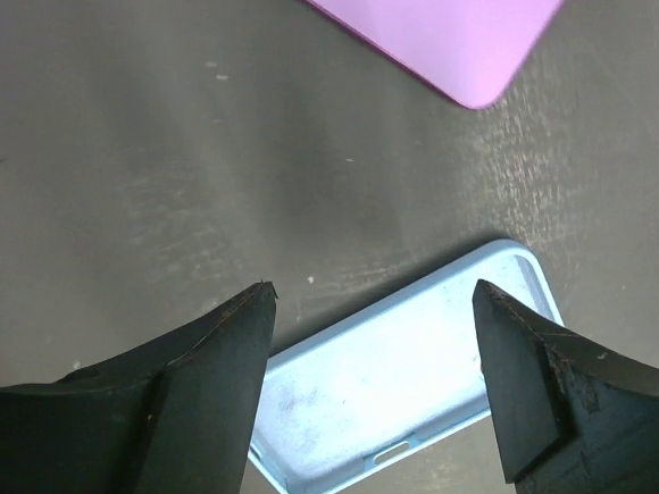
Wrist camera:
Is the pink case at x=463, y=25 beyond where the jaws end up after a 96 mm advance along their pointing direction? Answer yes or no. no
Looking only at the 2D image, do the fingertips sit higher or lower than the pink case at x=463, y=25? lower
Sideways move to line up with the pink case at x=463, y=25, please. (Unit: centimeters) right 3.1
